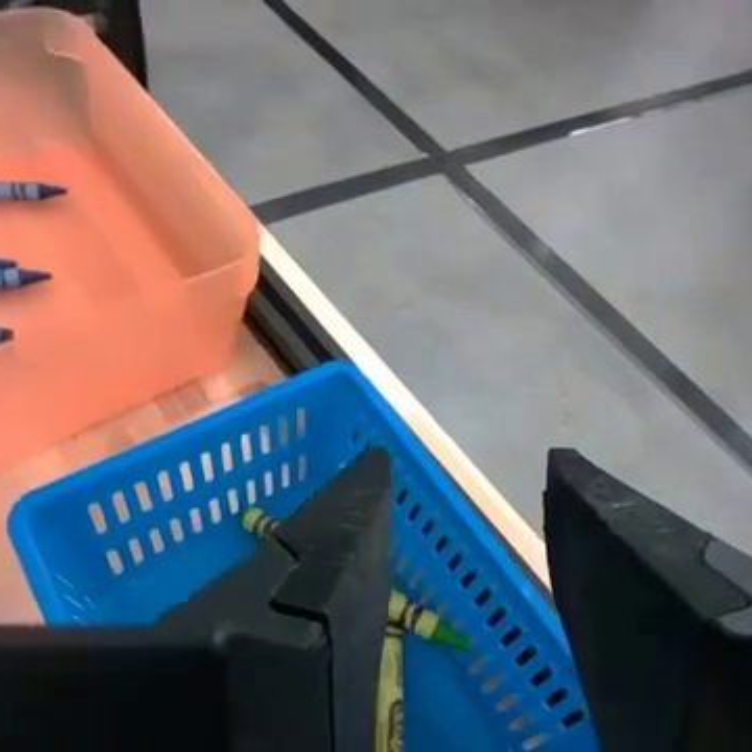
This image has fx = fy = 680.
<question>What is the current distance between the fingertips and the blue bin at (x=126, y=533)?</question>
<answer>14.8 cm</answer>
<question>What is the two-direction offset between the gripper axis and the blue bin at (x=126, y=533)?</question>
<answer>left by 10.2 cm / down by 6.7 cm</answer>
